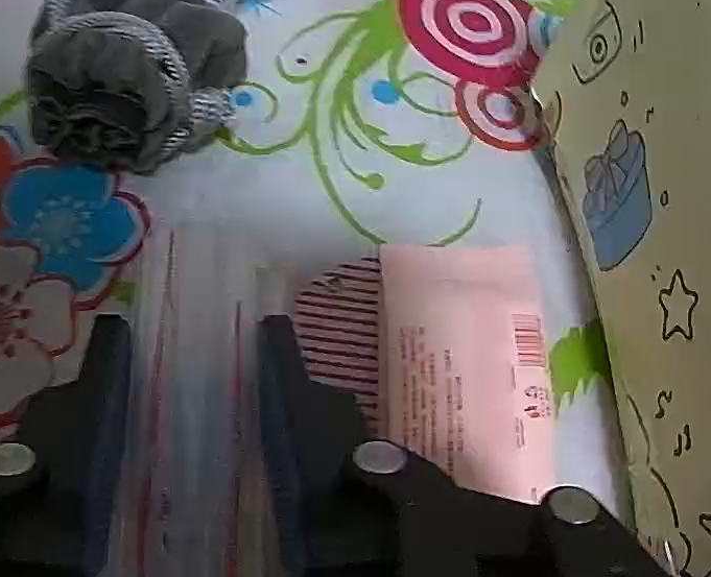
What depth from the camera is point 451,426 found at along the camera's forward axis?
0.131 metres

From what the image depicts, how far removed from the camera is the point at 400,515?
76 millimetres

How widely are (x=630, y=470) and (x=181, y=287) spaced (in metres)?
0.113

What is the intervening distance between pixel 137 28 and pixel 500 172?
104 millimetres

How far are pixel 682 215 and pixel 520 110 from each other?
85mm

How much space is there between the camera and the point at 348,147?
6.76 inches

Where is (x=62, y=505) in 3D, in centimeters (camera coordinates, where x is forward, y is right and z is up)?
(7.2, -3.5, -2.9)

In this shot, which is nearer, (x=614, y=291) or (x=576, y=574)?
(x=576, y=574)

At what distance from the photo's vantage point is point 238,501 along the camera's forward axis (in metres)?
0.125

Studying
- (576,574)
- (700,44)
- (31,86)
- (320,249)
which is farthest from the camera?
(320,249)

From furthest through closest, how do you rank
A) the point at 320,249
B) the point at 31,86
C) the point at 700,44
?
the point at 320,249, the point at 31,86, the point at 700,44

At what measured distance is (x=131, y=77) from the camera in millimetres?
127

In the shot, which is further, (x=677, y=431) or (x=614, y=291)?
(x=614, y=291)

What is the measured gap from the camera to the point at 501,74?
19.5cm

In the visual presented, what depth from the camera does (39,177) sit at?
151 millimetres

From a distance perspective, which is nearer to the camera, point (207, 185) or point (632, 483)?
point (632, 483)

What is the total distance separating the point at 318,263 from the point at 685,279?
0.084 m

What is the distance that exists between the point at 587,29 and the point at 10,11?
0.179 m

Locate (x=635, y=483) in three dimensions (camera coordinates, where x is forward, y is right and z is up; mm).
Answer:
(133, 66, -46)

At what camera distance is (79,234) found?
5.79 inches

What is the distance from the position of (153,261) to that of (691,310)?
117mm

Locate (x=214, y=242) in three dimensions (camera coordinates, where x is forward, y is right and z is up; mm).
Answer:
(149, -33, 11)

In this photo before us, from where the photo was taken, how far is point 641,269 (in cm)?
13.2
